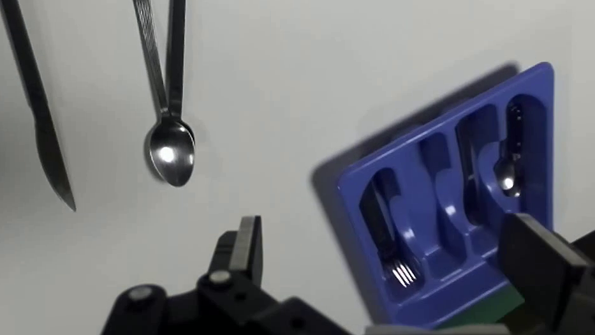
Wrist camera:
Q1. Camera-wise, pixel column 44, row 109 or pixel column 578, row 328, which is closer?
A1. Pixel column 578, row 328.

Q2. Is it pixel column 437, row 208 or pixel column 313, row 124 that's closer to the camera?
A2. Pixel column 313, row 124.

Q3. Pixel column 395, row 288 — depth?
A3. 61.5 centimeters.

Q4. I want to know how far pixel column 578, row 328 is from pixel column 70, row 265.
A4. 47.2 centimeters.

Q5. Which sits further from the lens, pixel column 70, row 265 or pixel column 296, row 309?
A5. Pixel column 70, row 265.

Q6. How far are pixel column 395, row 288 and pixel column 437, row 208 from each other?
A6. 12.3 centimeters.

